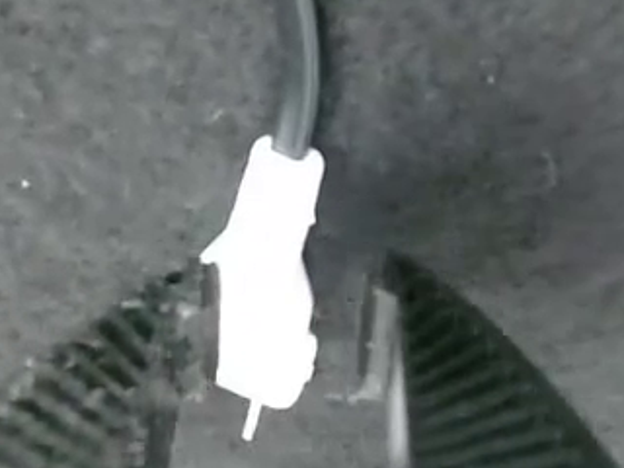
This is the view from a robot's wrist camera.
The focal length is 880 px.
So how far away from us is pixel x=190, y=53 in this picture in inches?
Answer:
4.3 inches
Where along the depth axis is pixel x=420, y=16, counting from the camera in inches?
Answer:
4.1 inches
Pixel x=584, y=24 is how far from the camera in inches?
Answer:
4.0 inches
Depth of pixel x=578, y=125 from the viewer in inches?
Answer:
4.4 inches
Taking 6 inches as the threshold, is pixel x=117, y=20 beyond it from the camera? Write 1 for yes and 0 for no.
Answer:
0
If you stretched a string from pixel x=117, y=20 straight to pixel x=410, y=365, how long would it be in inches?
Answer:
2.2 inches
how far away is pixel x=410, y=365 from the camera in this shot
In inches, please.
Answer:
4.2 inches
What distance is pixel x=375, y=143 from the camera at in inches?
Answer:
4.6 inches
